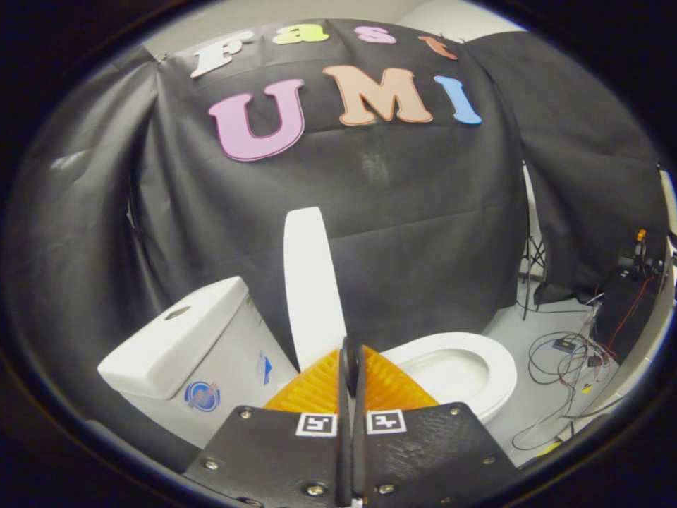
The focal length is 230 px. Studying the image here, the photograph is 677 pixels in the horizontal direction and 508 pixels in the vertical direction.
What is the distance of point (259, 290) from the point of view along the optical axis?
70.2 cm

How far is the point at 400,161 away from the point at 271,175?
0.41 meters

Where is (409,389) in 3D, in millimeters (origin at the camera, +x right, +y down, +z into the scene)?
(32, 71, 85)

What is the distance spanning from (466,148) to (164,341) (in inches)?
39.80

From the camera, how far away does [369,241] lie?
712 mm

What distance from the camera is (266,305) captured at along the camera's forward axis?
2.342 feet

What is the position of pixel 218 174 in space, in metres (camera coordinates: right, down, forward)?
(-0.380, -0.289, 0.620)

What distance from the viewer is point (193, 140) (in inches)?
22.75

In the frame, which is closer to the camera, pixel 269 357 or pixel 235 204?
pixel 269 357

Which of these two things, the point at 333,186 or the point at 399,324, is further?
the point at 399,324

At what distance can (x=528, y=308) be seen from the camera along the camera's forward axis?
3.245ft

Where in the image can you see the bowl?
[451,370]

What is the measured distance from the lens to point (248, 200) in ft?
2.12

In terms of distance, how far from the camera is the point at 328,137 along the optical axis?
0.64 meters

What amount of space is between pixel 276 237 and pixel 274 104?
51.2 cm

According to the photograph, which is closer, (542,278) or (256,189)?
(256,189)

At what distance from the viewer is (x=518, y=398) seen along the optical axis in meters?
0.44

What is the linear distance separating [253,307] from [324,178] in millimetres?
463
